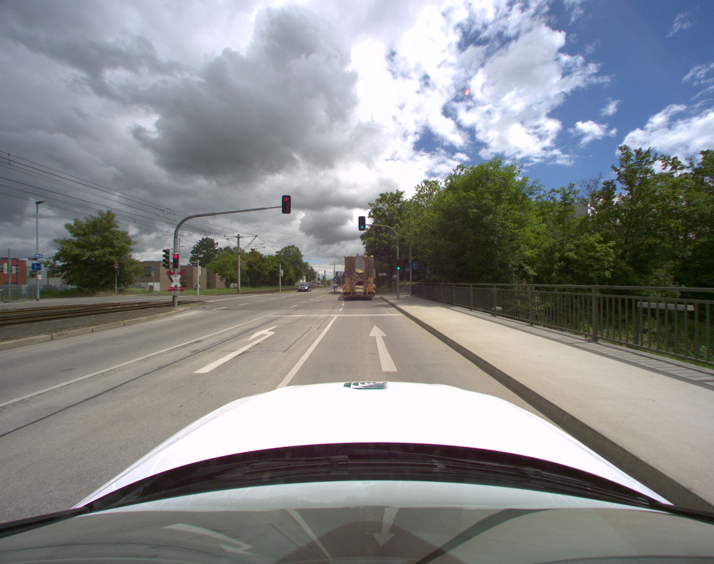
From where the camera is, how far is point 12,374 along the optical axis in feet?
15.3

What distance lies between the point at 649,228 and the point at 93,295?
164 feet

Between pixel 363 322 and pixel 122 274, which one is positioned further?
pixel 122 274

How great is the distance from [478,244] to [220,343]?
15359 mm

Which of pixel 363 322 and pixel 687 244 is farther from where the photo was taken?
pixel 687 244

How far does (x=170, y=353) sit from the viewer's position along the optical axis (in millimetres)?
5959

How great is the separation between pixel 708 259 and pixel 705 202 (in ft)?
13.1

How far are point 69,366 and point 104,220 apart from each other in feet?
115

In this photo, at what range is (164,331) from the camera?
28.4ft

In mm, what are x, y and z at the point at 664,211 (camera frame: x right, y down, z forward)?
(19969, -4508, 17669)

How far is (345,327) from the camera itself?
909cm

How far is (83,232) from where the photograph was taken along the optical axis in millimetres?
28463

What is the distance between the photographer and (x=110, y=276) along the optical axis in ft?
98.2

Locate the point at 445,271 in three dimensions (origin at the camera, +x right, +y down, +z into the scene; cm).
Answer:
(626, -63, 2012)

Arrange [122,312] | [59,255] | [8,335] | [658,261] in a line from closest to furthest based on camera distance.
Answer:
1. [8,335]
2. [122,312]
3. [658,261]
4. [59,255]

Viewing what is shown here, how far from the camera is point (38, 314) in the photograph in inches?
466

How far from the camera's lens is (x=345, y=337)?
7483 millimetres

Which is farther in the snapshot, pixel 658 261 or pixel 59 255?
pixel 59 255

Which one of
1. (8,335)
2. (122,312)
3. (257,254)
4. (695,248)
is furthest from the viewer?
(257,254)

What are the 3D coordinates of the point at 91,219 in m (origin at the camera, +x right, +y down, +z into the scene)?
(-29.78, -6.67, 29.38)

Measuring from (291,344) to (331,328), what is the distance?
2456 mm

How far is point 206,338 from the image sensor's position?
24.7ft

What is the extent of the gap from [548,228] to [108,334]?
29.3 meters
